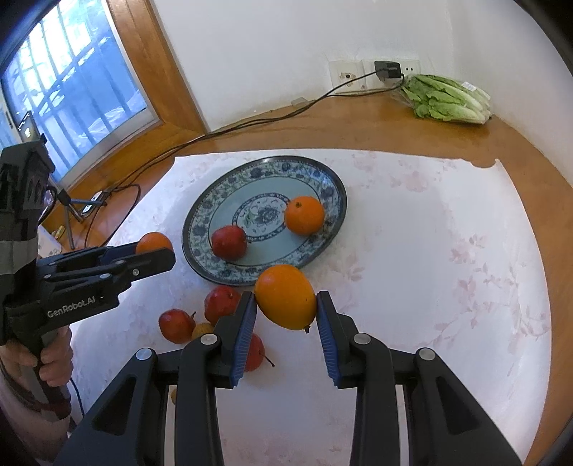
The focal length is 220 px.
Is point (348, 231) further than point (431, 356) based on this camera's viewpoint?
Yes

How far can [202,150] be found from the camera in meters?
0.43

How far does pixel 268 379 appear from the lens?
0.14m

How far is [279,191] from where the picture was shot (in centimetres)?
24.6

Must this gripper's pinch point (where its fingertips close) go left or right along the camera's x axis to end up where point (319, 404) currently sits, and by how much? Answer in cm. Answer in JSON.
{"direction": "right", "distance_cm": 2.1}

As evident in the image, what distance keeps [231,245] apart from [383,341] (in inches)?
5.63

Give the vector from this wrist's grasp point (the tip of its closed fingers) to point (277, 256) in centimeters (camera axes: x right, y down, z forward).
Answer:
(-1.0, -2.4, 6.5)

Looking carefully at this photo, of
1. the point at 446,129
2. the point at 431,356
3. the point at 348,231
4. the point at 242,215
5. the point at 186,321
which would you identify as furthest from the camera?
the point at 446,129

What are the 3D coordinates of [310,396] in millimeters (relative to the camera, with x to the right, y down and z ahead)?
(16, 105, 123)

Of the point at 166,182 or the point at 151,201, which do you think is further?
the point at 166,182

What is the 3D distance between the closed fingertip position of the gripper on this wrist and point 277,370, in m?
0.06

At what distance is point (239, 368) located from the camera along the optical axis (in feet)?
0.24

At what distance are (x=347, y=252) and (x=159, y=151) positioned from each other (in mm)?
539

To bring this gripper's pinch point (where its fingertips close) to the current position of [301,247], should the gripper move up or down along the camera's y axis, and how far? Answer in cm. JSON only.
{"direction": "up", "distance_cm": 3.1}

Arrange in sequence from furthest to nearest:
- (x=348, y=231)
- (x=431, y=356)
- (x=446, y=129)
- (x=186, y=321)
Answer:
(x=446, y=129), (x=348, y=231), (x=186, y=321), (x=431, y=356)

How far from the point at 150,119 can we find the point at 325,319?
0.69 meters

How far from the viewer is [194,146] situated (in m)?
0.46

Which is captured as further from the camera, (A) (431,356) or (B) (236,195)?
(B) (236,195)

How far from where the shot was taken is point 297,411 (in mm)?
118

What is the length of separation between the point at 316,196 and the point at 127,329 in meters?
0.26

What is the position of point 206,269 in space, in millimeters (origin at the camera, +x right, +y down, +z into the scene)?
(-74, 25, 193)

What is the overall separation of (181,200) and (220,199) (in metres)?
0.09

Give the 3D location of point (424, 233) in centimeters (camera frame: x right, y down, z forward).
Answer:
(12.6, -0.7, 17.4)

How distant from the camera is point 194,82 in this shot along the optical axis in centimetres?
37.7

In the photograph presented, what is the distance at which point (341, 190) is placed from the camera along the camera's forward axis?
20.6cm

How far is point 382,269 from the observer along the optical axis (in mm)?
167

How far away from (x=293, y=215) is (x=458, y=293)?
0.15 m
